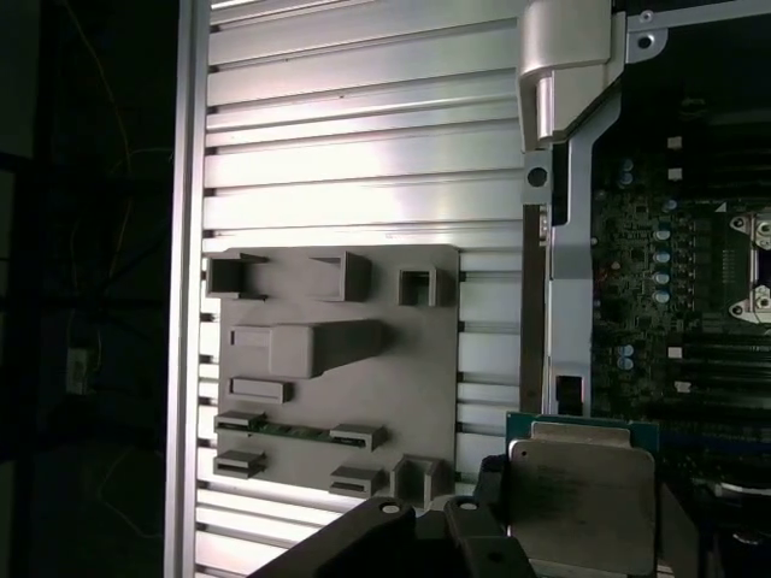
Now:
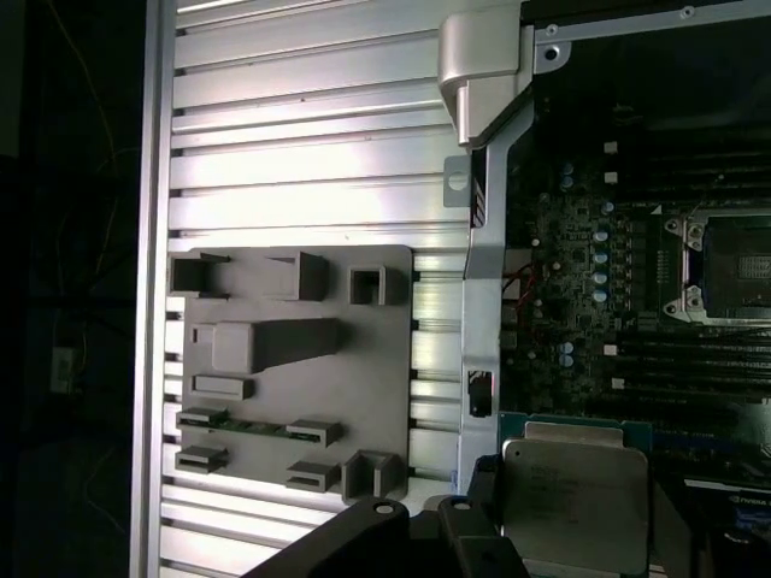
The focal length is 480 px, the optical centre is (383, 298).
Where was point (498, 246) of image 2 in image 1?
[583, 245]
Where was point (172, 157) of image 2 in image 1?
[206, 155]
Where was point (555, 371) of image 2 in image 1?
[613, 374]
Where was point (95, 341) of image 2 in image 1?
[109, 342]
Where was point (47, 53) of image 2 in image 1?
[62, 54]
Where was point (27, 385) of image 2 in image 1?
[41, 386]
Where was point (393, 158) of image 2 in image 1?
[441, 155]
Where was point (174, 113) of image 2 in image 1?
[208, 111]
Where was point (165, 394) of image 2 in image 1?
[200, 397]
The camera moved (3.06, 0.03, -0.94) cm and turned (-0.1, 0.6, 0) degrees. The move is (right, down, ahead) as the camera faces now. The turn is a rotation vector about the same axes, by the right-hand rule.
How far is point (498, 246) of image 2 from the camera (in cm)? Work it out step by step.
Same point in image 1: (583, 245)
Lens distortion: small
Corrected for the turn = (583, 245) rotated by (0.1, -0.6, 0) degrees = (577, 244)
Shift in x = 577 - 498 = 79 px
Pixels from centre = 577 - 383 = 194 px
Depth = (focal length * move right - pixels from centre * move ahead) / shift = (480 * 3.06 - 194 * (-0.94)) / 79 = (1468.8 - (-182.36)) / 79 = 1651.16 / 79 = 20.9 cm
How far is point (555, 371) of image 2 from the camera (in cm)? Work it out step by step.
Same point in image 1: (613, 374)
Lens distortion: small
Corrected for the turn = (613, 374) rotated by (0.1, -0.6, 0) degrees = (607, 373)
Shift in x = 607 - 555 = 52 px
Pixels from centre = 607 - 383 = 224 px
Depth = (focal length * move right - pixels from centre * move ahead) / shift = (480 * 3.06 - 224 * (-0.94)) / 52 = (1468.8 - (-210.56)) / 52 = 1679.36 / 52 = 32.3 cm
